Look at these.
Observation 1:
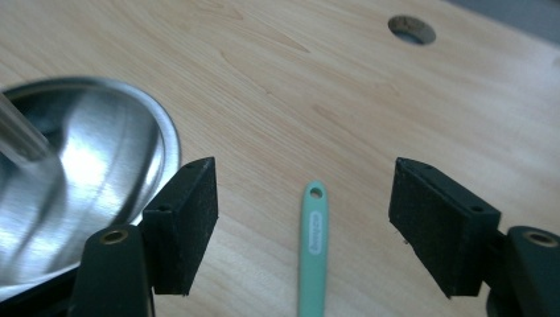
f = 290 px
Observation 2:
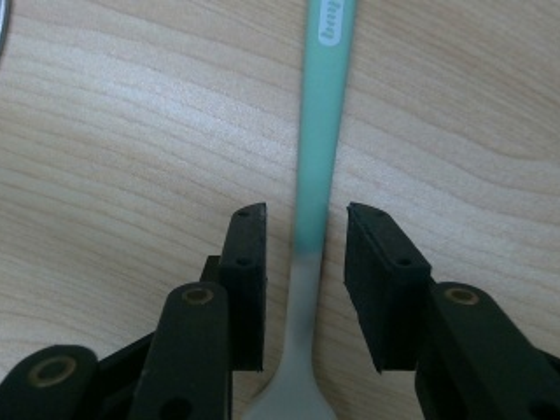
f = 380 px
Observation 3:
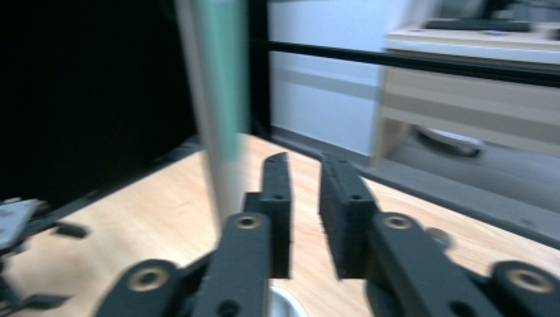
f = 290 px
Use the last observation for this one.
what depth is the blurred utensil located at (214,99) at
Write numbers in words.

One hundred sixty-nine millimetres

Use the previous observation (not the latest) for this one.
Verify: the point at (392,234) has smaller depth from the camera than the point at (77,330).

Yes

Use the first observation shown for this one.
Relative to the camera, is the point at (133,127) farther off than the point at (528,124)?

No

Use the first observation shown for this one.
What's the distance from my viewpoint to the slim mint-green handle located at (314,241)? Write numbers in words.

One hundred fifty-five millimetres

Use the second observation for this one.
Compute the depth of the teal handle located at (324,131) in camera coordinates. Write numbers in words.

One hundred eight millimetres

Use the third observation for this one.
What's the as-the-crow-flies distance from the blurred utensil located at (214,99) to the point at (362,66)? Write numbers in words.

One thousand four hundred fifty-three millimetres

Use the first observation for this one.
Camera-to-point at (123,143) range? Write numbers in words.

One hundred seventy-seven millimetres

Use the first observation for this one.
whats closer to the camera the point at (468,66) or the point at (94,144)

The point at (94,144)

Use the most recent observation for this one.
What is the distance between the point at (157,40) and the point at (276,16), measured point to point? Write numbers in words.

Six hundred seventy-two millimetres

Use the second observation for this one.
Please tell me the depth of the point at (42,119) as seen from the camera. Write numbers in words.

One hundred twenty-four millimetres

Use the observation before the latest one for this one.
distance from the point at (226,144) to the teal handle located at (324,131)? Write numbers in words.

Thirty-four millimetres

